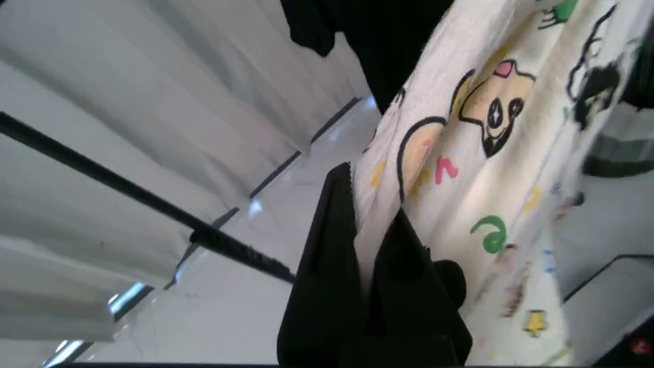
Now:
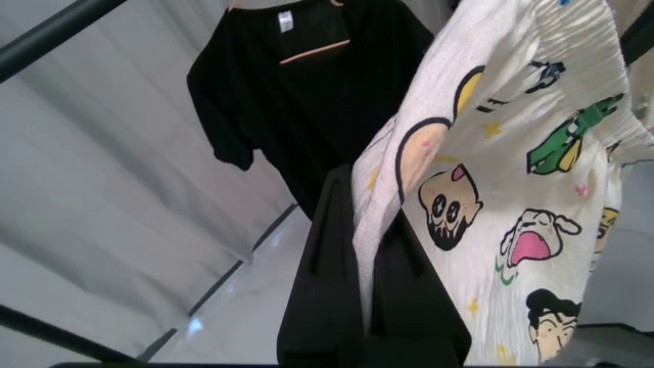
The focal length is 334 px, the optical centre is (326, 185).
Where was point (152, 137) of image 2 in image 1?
[216, 14]
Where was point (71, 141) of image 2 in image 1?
[137, 15]
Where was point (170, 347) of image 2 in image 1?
[233, 222]
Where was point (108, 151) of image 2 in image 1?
[173, 28]
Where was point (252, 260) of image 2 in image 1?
[310, 152]
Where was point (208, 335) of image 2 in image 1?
[268, 217]
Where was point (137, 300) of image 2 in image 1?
[205, 179]
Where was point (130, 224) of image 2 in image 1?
[196, 107]
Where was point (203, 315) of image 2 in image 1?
[263, 198]
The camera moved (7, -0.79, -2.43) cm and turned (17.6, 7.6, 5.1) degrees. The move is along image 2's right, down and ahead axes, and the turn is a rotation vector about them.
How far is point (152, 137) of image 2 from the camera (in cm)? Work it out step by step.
Same point in image 1: (216, 14)
Lens distortion: small
Corrected for the turn = (216, 14) rotated by (-17.6, -7.6, -5.1) degrees = (168, 135)
Shift in x = 168 - 152 = 16 px
Pixels from centre = 168 - 326 = -158 px
Depth = (focal length · move right - pixels from centre · move ahead) / shift = (334 · 7 - (-158) · (-2.43)) / 16 = (2338 - 383.94) / 16 = 1954.06 / 16 = 122.1 cm
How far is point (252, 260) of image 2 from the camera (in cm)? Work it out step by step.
Same point in image 1: (310, 152)
Lens distortion: small
Corrected for the turn = (310, 152) rotated by (-17.6, -7.6, -5.1) degrees = (266, 260)
Shift in x = 266 - 252 = 14 px
Pixels from centre = 266 - 326 = -60 px
Depth = (focal length · move right - pixels from centre · move ahead) / shift = (334 · 7 - (-60) · (-2.43)) / 14 = (2338 - 145.8) / 14 = 2192.2 / 14 = 156.6 cm
